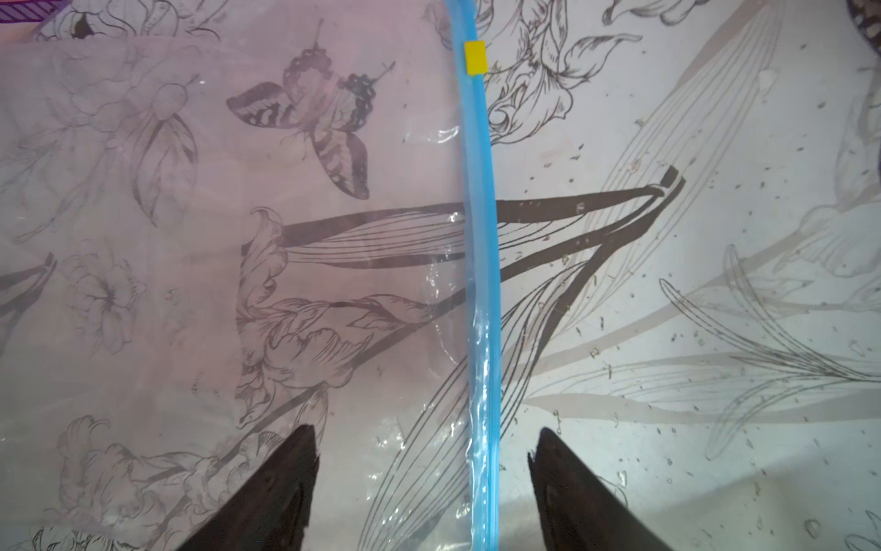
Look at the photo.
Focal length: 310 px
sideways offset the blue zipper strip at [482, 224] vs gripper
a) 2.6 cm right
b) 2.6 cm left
a
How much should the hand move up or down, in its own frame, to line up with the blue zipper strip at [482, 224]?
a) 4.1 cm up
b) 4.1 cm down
a
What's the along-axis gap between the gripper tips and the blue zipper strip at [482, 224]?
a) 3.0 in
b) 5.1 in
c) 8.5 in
a
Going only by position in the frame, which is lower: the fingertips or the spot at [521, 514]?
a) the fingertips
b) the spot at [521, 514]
b
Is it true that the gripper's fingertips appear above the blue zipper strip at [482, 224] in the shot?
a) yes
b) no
b
